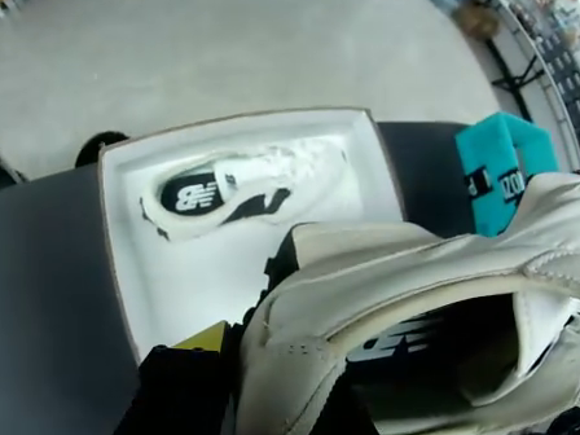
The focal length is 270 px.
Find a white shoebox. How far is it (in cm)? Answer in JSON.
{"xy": [178, 288], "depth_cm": 37.2}
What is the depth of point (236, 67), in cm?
130.9
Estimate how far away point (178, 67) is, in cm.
127.0
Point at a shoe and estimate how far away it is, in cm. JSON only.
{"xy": [269, 184], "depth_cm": 32.8}
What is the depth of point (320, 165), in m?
0.357
